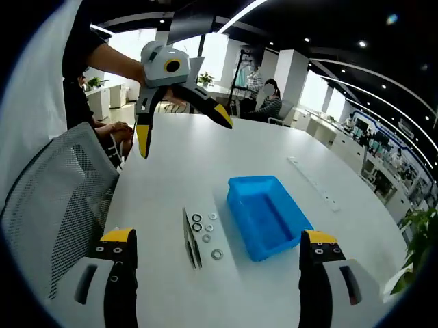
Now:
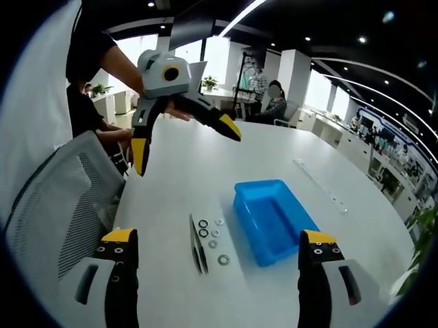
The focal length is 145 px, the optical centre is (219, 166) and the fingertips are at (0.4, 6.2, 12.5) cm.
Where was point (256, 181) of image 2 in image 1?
[250, 176]
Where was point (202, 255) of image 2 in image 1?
[196, 249]
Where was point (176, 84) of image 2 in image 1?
[176, 75]
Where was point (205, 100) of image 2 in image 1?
[202, 90]
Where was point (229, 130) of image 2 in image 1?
[223, 119]
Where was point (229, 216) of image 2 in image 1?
[222, 211]
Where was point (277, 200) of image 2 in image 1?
[270, 196]
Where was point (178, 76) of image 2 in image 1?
[179, 68]
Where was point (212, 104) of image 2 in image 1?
[208, 95]
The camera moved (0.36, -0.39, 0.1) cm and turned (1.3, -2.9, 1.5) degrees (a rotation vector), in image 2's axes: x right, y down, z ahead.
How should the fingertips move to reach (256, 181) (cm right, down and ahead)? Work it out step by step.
Same point in image 1: (250, 176)
Lens distortion: small
With the camera's turn undone = (250, 176) rotated by (-1.3, 2.9, -1.5) degrees = (258, 179)
Parallax in x = 258 - 256 = 2 px, too small to triangulate
Estimated depth ≈ 29.9 cm
Right of the camera ≈ 7.9 cm
Down from the camera ≈ 3.1 cm
From the fingertips = (right, down, depth) - fingertips = (7.9, 3.1, 29.9) - (0.4, 6.2, 12.5) = (7.5, -3.1, 17.4) cm
Between the fingers? no
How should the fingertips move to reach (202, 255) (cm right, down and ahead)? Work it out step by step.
Same point in image 1: (196, 249)
Lens distortion: too large to triangulate
Estimated depth ≈ 20.1 cm
Right of the camera ≈ -2.8 cm
Down from the camera ≈ 14.2 cm
From the fingertips = (right, down, depth) - fingertips = (-2.8, 14.2, 20.1) - (0.4, 6.2, 12.5) = (-3.2, 8.0, 7.6) cm
Between the fingers? no
